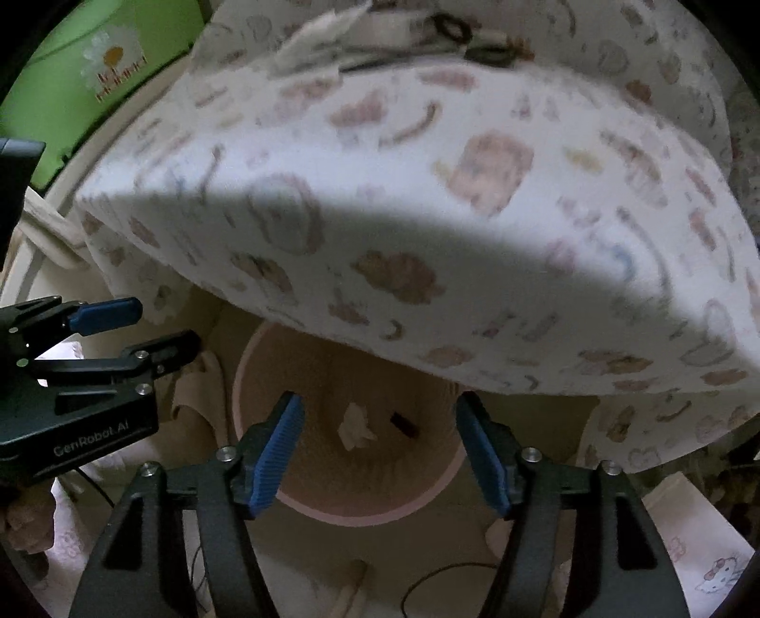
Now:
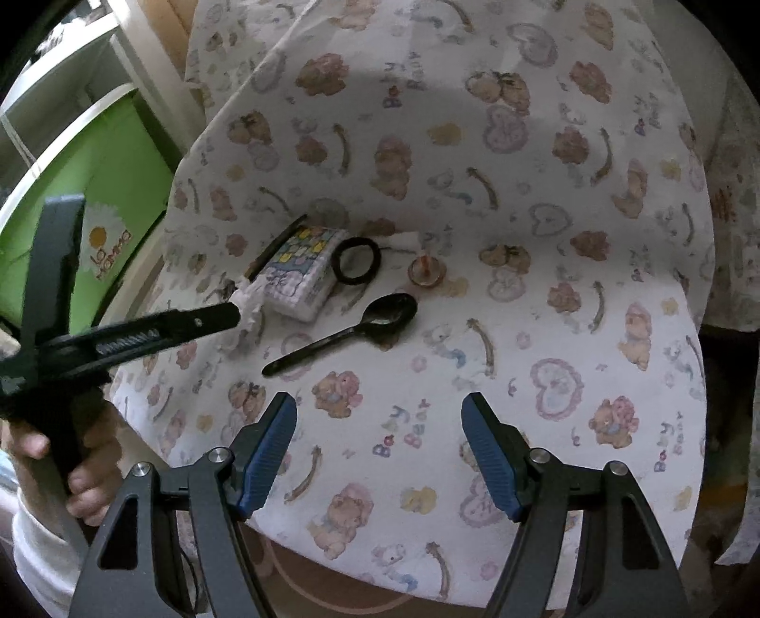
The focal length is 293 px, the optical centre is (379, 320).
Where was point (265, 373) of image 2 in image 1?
[343, 71]
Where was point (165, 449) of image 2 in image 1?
[143, 179]
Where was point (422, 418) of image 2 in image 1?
[552, 108]
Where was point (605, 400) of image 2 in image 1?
[686, 168]
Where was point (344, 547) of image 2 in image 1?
[506, 197]
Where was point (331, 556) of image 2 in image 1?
[485, 214]
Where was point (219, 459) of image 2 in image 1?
on the gripper
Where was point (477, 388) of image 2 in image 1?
[590, 110]
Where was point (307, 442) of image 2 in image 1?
[415, 101]
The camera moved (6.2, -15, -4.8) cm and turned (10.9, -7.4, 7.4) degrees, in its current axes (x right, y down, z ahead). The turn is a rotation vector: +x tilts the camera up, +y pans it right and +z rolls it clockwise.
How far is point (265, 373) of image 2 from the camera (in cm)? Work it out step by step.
In image 1: (343, 71)
Lens distortion: too large to triangulate
Estimated depth ~ 19.4 cm
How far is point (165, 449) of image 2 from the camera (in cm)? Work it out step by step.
In image 1: (143, 179)
Lens distortion: too large to triangulate
Estimated depth ~ 18.4 cm
